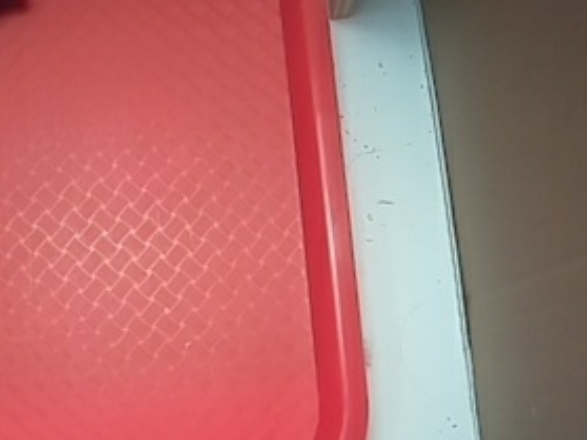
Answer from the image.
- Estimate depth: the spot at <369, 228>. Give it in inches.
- 12.7 in
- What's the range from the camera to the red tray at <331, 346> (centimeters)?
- 29.7 cm
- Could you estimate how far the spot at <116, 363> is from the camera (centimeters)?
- 28.9 cm
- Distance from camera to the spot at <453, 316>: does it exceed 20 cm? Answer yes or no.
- yes
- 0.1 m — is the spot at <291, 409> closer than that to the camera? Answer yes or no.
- no
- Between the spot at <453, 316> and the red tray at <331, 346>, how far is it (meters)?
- 0.059 m
